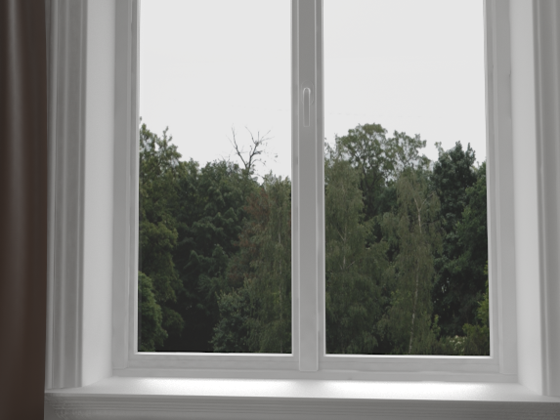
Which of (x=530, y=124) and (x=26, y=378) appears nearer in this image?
(x=26, y=378)

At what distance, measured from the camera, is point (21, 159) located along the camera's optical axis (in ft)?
6.68

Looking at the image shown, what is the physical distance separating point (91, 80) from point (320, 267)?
0.81 meters

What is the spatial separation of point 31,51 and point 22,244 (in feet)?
1.54

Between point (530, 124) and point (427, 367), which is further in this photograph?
point (427, 367)

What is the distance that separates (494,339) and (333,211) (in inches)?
21.9

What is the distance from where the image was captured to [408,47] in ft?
8.17

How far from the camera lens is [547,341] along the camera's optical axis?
81.3 inches

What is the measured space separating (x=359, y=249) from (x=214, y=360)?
1.68 ft

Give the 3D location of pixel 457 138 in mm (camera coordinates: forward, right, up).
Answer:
(2455, 494, 200)

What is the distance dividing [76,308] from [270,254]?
587 millimetres

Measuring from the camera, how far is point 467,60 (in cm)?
247

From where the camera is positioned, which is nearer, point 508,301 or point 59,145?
point 59,145

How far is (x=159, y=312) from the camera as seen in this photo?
247cm

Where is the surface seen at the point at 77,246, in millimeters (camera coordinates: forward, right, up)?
(2167, -512, -93)

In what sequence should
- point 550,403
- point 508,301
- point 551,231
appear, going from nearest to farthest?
point 550,403, point 551,231, point 508,301

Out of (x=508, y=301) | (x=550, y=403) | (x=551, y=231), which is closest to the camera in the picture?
(x=550, y=403)

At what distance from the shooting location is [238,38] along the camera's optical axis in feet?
8.29

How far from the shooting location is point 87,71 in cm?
222

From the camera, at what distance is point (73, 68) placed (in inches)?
86.9

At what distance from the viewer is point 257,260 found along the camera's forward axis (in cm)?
246

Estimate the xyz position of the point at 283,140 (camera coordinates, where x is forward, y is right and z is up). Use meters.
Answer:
(2.49, 0.01, 0.20)

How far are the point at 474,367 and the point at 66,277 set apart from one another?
1.11 m
